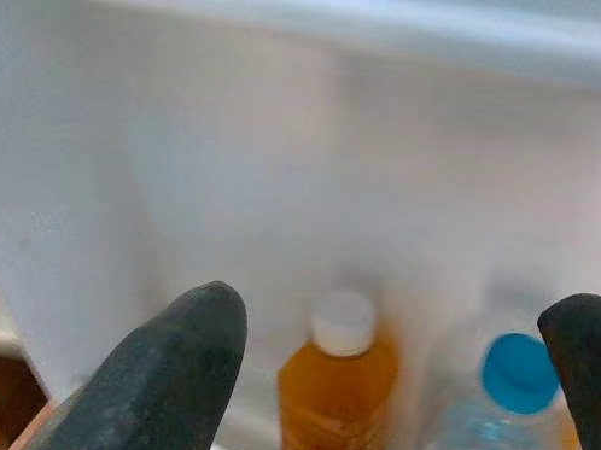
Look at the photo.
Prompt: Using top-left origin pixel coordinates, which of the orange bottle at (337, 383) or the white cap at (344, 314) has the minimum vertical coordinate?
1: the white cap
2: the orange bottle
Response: 1

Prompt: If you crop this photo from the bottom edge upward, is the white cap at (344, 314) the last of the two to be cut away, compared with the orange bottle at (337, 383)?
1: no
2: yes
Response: 2

